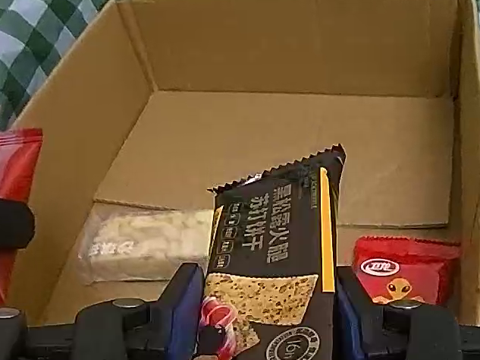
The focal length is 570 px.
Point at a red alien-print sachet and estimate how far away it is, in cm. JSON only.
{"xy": [405, 269], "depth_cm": 31.0}
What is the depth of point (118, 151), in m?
0.44
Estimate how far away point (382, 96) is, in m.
0.43
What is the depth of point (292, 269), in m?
0.13
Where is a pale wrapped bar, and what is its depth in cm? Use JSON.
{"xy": [144, 240], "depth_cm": 34.4}
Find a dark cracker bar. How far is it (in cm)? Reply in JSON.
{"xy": [274, 272], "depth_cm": 13.4}
